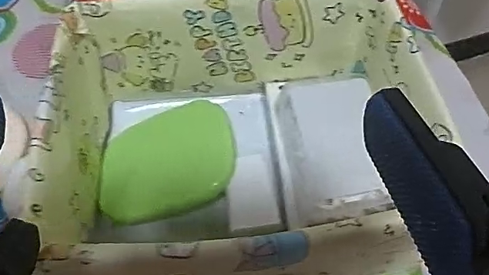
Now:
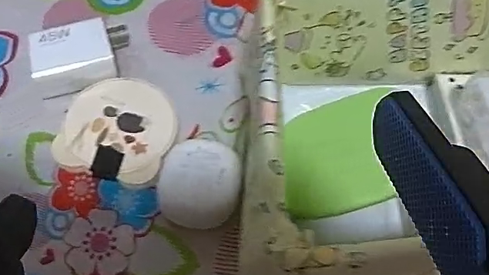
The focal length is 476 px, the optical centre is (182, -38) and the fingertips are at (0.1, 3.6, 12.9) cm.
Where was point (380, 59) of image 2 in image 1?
[199, 73]
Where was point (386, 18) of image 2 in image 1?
[190, 36]
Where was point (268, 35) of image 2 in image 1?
[52, 62]
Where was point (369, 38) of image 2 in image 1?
[179, 54]
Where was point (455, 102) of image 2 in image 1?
[278, 110]
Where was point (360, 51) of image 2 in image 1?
[176, 68]
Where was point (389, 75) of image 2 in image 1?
[215, 87]
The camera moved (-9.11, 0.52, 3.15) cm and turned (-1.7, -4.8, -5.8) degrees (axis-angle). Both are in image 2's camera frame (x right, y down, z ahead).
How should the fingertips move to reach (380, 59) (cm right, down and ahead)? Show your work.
Same point in image 1: (199, 73)
Lens distortion: too large to triangulate
Estimated depth ≈ 26.8 cm
Right of the camera ≈ 12.0 cm
Down from the camera ≈ 5.9 cm
From the fingertips = (right, down, depth) - fingertips = (12.0, 5.9, 26.8) - (0.1, 3.6, 12.9) = (11.9, 2.3, 13.9) cm
Is that point where the fingertips would close? no
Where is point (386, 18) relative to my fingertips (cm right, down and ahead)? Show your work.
Same point in image 1: (190, 36)
Lens distortion: too large to triangulate
Estimated depth ≈ 25.1 cm
Right of the camera ≈ 11.5 cm
Down from the camera ≈ 3.2 cm
From the fingertips = (right, down, depth) - fingertips = (11.5, 3.2, 25.1) - (0.1, 3.6, 12.9) = (11.4, -0.4, 12.2) cm
Is that point where the fingertips would close? no
